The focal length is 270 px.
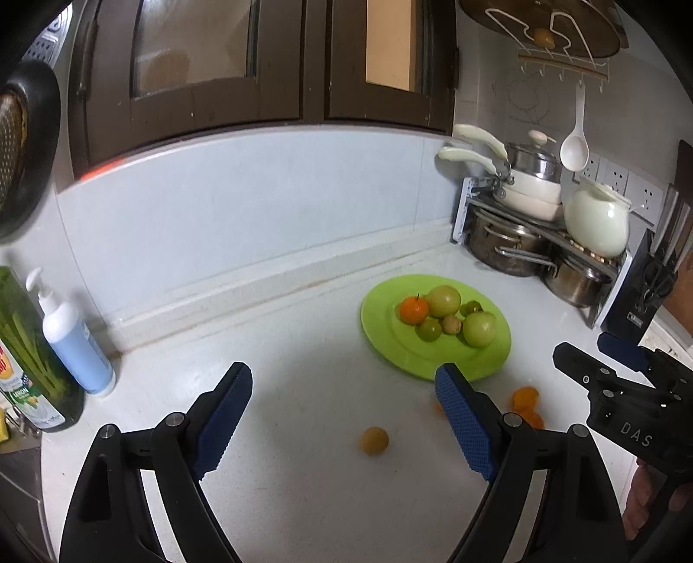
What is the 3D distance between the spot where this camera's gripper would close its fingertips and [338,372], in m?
0.180

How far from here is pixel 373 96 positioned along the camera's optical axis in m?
0.390

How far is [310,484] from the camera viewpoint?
0.627 feet

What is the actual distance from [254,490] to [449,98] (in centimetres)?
78.5

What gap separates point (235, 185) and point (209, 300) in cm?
16.4

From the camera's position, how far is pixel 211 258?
0.332m

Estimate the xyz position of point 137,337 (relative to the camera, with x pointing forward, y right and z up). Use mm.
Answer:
(297, -298, -63)

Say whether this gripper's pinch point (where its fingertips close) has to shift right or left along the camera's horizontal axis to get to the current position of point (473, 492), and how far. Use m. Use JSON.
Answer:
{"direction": "right", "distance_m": 0.121}

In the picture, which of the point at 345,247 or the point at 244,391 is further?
the point at 345,247

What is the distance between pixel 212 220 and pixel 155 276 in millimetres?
111

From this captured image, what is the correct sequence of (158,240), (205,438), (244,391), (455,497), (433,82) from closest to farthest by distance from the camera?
1. (205,438)
2. (244,391)
3. (455,497)
4. (158,240)
5. (433,82)

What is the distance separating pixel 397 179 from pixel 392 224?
90 millimetres

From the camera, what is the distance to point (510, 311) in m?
0.397

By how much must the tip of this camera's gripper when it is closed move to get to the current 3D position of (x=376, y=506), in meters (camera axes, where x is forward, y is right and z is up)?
(0.044, 0.028, -0.149)

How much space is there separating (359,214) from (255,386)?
0.315 m

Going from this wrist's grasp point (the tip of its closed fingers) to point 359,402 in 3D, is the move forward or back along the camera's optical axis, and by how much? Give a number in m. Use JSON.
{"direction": "forward", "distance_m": 0.137}

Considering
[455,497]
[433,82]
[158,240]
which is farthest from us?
[433,82]

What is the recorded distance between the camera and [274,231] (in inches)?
14.46

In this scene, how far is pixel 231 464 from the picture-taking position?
0.198 meters

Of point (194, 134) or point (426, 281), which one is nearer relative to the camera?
point (194, 134)

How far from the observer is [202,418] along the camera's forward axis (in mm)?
69

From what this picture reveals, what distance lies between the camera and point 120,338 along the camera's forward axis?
11.00 inches

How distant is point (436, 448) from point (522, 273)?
0.441m

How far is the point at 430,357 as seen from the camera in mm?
311

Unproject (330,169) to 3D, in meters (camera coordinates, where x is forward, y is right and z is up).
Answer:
(0.362, -0.021, 0.184)

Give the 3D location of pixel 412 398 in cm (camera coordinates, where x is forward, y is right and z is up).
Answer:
(27.2, 7.6, -11.6)

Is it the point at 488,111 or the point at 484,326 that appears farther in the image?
the point at 488,111
